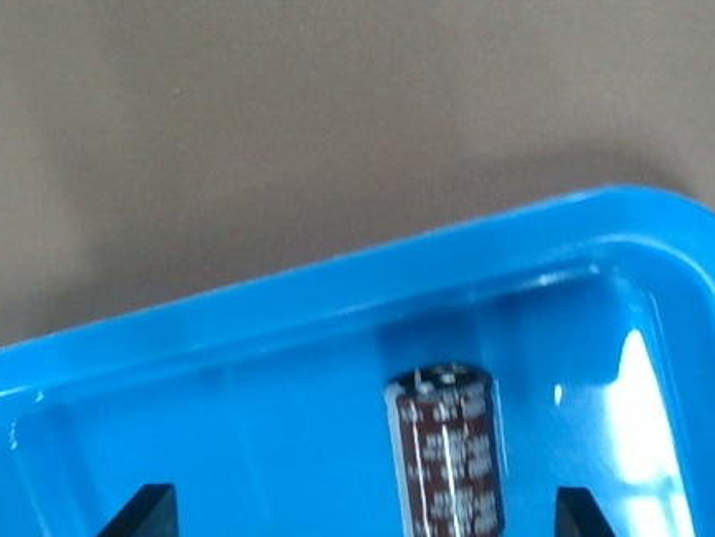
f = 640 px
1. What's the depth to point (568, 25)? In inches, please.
From the viewpoint of this photo, point (568, 25) is 6.8 inches away.
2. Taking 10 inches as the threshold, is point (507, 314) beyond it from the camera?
no
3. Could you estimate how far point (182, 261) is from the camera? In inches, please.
Seen from the camera, point (182, 261) lies at a depth of 8.3 inches.
